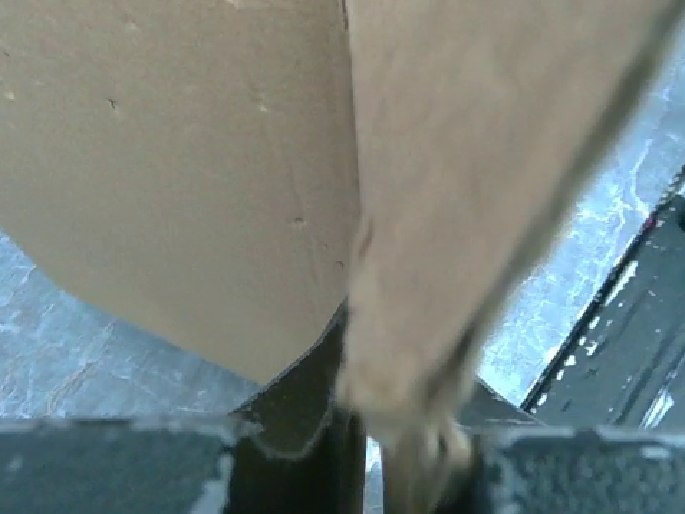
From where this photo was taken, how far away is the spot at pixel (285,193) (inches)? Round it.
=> 6
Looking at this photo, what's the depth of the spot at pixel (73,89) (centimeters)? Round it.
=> 15
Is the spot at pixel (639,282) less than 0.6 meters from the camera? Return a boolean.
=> True
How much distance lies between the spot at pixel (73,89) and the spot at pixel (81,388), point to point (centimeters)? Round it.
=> 22
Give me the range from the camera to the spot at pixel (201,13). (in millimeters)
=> 107
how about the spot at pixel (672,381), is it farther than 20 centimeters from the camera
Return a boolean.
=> True
